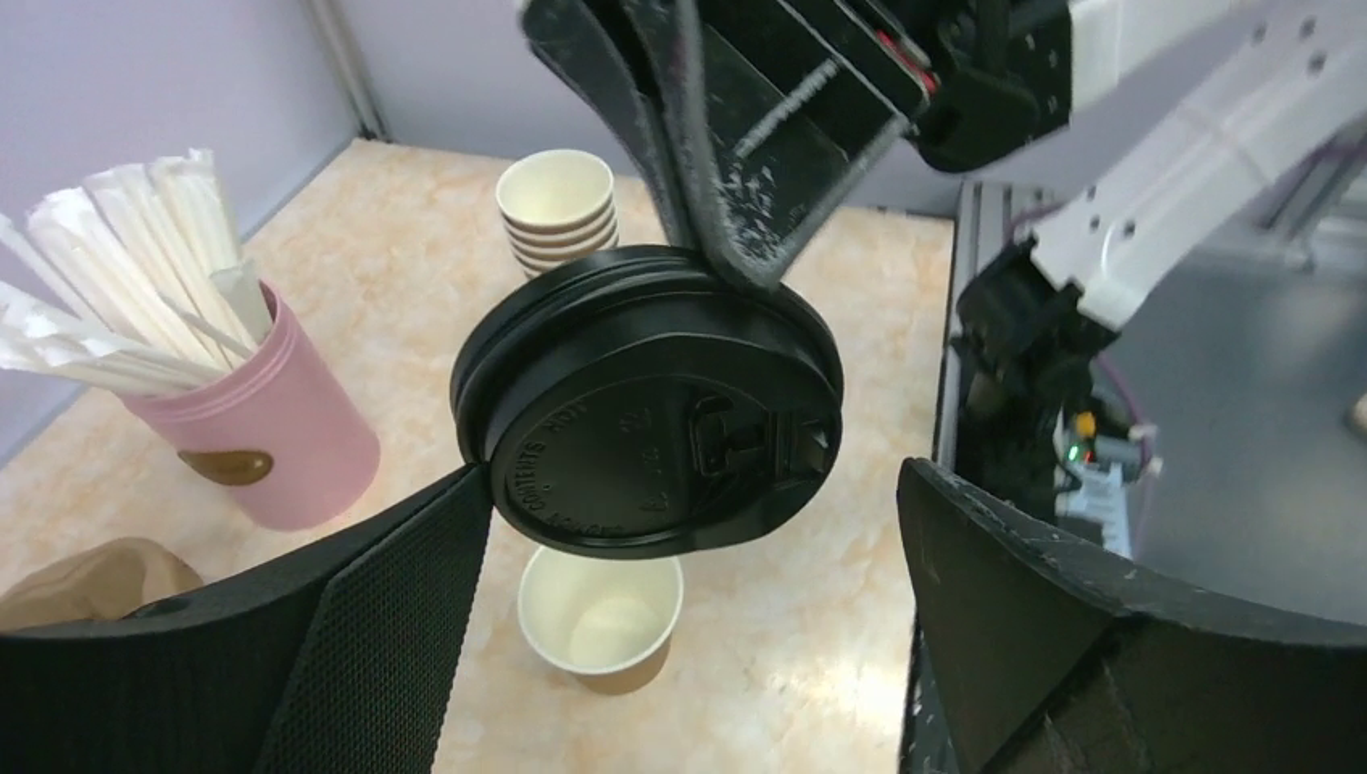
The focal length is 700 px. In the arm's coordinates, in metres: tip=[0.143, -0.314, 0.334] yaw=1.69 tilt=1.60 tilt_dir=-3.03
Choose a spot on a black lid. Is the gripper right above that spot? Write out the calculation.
Black lid: at (645, 428)
Spot straight below the gripper: (694, 477)
Offset right in the picture ≈ -0.008 m
Offset up in the picture ≈ -0.001 m
Picture right, in the arm's axes = (cos(yaw), sin(yaw)) = (cos(1.69), sin(1.69)) = (-0.119, 0.993)
Picture up, in the arm's axes = (-sin(yaw), cos(yaw)) = (-0.993, -0.119)
Move = offset right × picture right + offset up × picture up = -0.008 × (-0.119, 0.993) + (-0.001) × (-0.993, -0.119) = (0.002, -0.008) m
Target = tip + move = (0.143, -0.314) + (0.002, -0.008) = (0.145, -0.322) m
Length of the move = √(0.002² + (-0.008)²) = 0.008 m
Lined up (within 0.02 m)? 0.008 < 0.02, so yes
